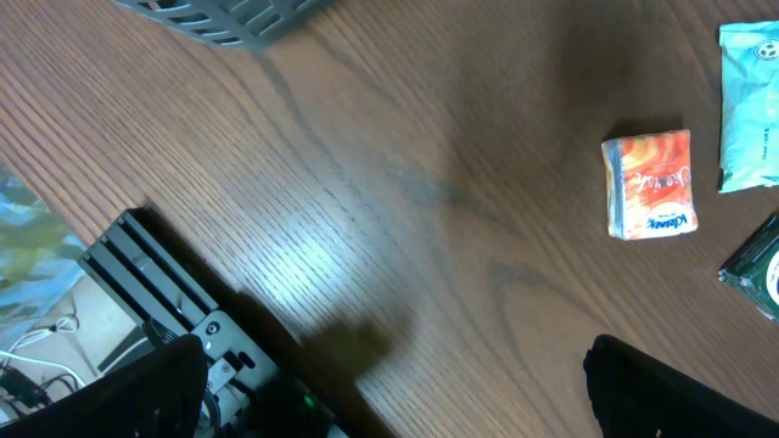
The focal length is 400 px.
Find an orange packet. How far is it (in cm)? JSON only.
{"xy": [648, 158], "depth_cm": 26.9}
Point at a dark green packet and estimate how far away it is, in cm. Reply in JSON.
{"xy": [750, 268], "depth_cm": 28.7}
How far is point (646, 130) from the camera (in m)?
0.299
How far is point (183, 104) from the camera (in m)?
0.315
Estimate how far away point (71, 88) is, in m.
0.319
